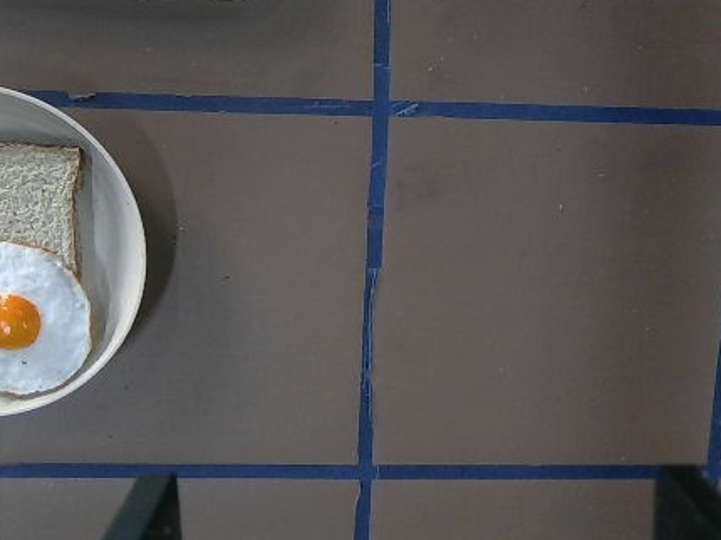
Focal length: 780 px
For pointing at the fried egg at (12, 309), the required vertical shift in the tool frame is down.
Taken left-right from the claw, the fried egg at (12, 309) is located 21.3 centimetres left.
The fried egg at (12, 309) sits 45.8 centimetres from the camera.
